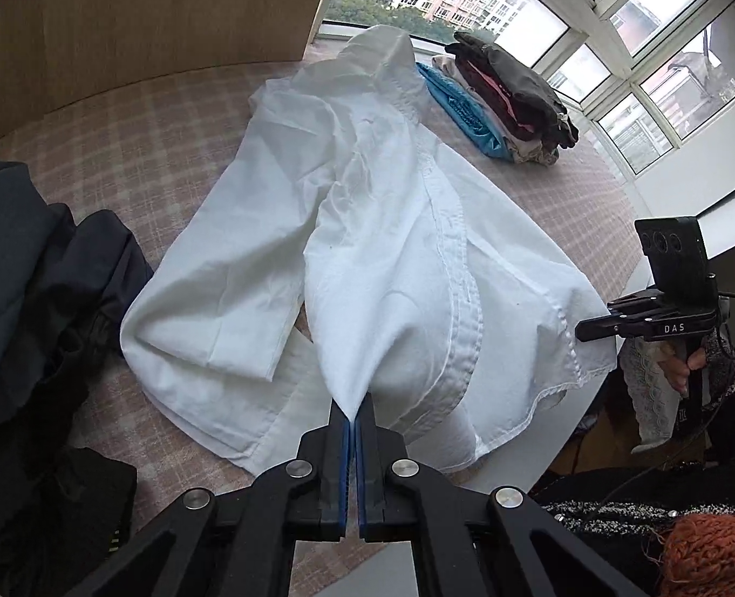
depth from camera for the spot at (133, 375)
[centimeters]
18 cm.
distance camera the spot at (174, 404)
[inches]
7 in.
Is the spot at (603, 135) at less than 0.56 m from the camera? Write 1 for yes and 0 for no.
0
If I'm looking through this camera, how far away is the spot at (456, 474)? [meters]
0.25 m.
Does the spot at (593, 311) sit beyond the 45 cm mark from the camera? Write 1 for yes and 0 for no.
0
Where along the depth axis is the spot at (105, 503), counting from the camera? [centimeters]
13 cm.
